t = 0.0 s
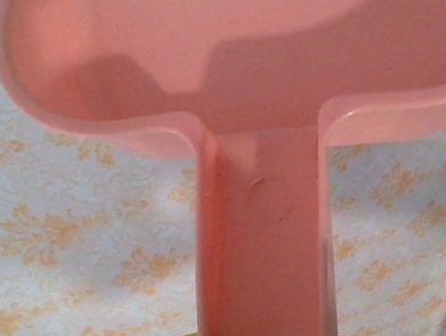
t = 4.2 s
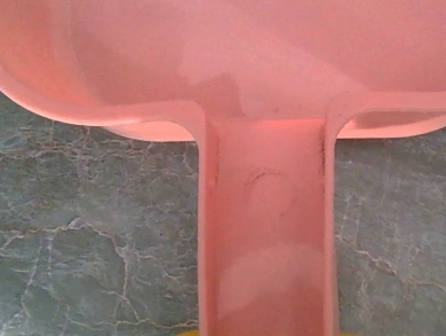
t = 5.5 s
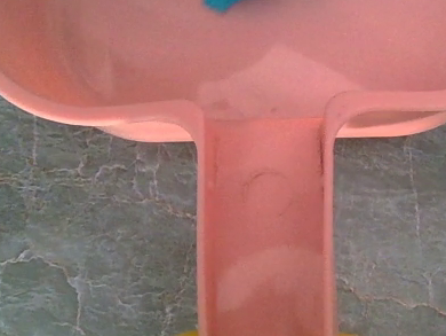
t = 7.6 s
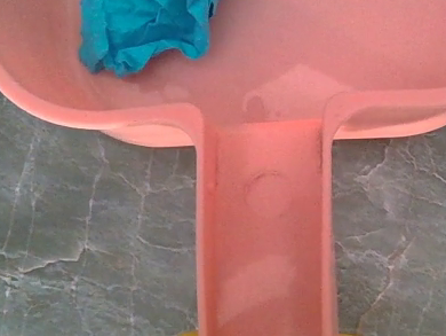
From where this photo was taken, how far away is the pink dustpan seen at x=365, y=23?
12 cm.
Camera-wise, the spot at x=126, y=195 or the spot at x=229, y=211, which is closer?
The spot at x=229, y=211.
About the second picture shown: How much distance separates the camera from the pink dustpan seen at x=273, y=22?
13 cm.
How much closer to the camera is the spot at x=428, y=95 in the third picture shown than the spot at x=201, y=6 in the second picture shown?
5 cm.
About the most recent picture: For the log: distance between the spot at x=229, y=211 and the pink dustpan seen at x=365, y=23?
7 cm.
